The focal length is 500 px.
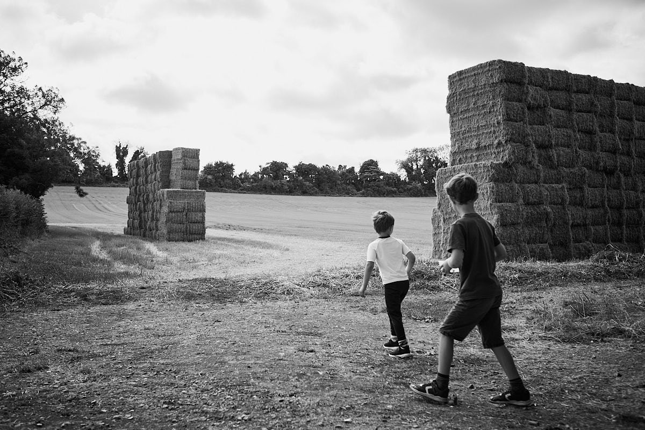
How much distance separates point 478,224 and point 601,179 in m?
10.6

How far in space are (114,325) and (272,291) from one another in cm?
309

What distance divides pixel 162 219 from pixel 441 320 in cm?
1572

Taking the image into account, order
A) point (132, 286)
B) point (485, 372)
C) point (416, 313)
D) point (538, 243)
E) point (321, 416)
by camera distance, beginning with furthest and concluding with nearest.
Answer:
point (538, 243), point (132, 286), point (416, 313), point (485, 372), point (321, 416)

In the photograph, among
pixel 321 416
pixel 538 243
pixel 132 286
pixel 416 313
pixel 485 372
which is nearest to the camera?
pixel 321 416

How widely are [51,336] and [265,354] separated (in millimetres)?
2656

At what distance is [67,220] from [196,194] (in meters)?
19.3

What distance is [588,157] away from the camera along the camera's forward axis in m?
12.4

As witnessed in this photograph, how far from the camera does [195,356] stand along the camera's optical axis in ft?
16.1

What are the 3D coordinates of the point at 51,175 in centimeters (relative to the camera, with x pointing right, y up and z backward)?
(-1233, 180, -2289)

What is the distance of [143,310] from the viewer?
24.0 ft

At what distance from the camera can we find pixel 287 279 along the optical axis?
977cm

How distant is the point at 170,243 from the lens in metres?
18.9

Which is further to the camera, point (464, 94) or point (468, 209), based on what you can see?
point (464, 94)

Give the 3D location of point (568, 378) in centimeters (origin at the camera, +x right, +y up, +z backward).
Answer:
(211, -140, -432)

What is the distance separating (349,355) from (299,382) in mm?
979

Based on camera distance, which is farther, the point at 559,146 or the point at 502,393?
the point at 559,146

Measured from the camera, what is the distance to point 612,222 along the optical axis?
12797 mm

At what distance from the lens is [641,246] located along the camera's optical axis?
517 inches

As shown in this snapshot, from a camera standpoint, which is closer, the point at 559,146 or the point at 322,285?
the point at 322,285

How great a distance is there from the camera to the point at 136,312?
283 inches

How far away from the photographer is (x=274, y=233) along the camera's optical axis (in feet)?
83.8

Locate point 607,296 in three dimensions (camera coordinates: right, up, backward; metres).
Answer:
(4.20, -1.20, -7.42)
